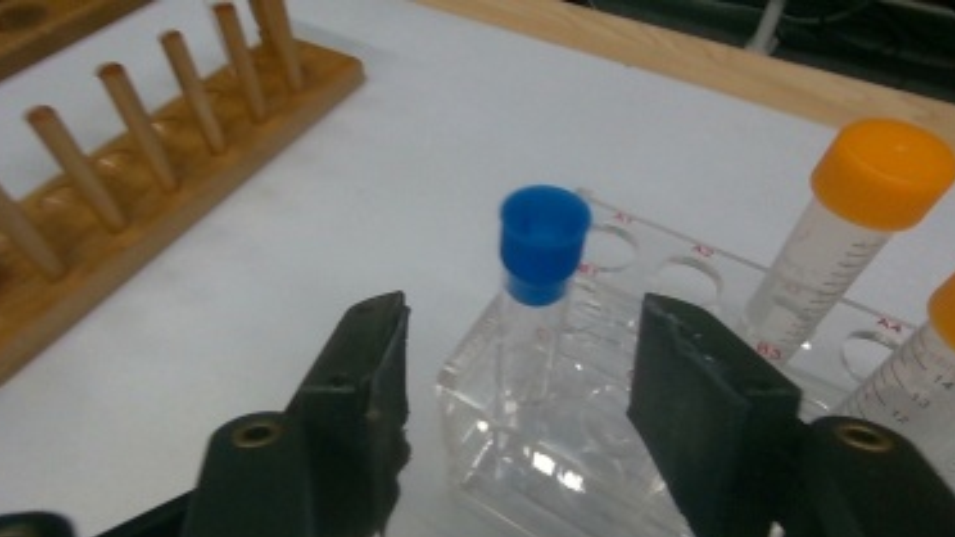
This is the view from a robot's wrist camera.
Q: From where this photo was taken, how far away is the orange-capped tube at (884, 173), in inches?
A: 3.9
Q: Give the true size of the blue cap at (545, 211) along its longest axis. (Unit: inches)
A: 0.9
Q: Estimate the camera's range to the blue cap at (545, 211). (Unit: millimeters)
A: 100
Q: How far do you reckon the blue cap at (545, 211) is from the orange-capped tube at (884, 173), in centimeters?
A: 6.2
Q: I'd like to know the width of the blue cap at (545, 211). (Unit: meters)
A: 0.014
